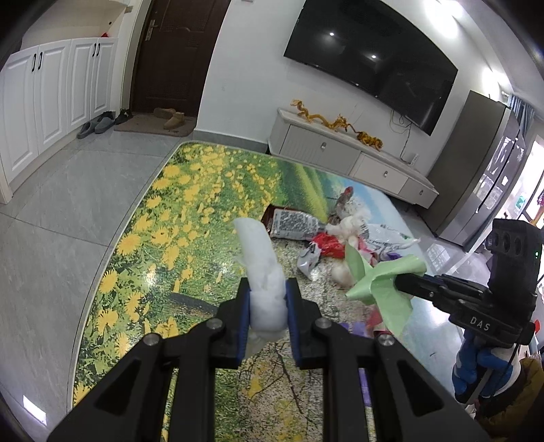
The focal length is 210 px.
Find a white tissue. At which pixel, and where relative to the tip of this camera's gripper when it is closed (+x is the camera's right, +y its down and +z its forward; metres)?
(261, 272), offset (-0.004, -0.012, -0.019)

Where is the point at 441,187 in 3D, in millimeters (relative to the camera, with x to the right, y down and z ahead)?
(1869, -456, 1660)

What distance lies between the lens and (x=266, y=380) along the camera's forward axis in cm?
15.2

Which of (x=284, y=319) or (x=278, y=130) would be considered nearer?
(x=284, y=319)

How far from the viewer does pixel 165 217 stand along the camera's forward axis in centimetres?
25.6

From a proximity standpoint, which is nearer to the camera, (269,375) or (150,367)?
(150,367)

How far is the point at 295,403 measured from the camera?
0.460ft

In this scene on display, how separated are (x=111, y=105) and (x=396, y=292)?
99.48 inches

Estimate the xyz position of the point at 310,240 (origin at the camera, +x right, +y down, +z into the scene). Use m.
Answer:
(0.059, 0.016, 0.295)

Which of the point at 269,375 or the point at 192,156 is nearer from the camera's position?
the point at 269,375

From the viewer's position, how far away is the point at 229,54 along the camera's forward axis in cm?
106.5

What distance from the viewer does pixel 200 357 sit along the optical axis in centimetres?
5.8

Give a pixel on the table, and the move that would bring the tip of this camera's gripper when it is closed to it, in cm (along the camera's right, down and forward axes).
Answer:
[142,211], offset (-17.2, -6.0, 11.8)

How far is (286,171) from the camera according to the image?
453mm

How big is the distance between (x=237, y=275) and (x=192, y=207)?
0.407 ft

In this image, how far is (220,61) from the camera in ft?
3.602

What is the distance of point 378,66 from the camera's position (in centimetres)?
106.3

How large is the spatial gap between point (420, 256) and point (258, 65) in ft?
4.920

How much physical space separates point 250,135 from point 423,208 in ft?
6.592
